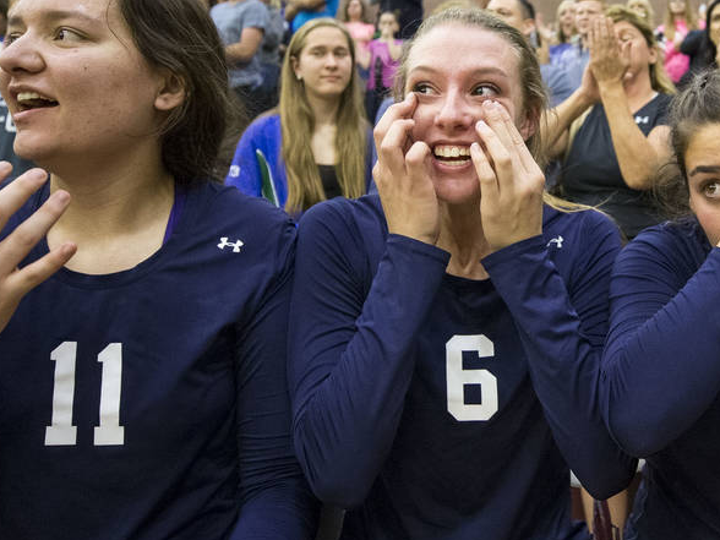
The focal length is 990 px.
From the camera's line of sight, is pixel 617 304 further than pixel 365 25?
No

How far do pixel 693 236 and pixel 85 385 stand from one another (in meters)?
0.98

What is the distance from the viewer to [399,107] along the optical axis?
151cm

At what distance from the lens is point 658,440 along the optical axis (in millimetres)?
1300

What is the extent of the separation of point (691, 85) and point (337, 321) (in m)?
0.75

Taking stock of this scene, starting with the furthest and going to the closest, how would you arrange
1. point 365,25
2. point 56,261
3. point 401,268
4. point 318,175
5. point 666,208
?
point 365,25 > point 318,175 > point 666,208 > point 401,268 > point 56,261

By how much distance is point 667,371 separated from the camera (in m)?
1.28

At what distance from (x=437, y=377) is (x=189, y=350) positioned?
0.37 meters

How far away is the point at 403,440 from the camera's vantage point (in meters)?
1.50

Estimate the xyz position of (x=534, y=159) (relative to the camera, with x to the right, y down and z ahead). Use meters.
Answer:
(0.29, -0.18, 1.63)

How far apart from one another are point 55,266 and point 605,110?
98.1 inches

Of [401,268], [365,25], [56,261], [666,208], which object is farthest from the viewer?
[365,25]

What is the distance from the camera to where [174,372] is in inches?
54.7

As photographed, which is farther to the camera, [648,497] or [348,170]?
[348,170]

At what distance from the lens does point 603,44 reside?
299cm

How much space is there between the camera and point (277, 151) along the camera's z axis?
3657 millimetres

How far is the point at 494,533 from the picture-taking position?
4.69 feet

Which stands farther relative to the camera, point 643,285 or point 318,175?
point 318,175

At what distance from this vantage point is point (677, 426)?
1292 mm

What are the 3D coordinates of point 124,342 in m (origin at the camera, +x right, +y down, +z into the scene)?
(-0.33, 0.10, 1.41)

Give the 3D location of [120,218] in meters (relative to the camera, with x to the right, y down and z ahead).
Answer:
(-0.36, -0.08, 1.53)

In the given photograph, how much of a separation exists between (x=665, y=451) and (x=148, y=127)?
95cm

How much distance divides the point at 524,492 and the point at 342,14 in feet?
27.8
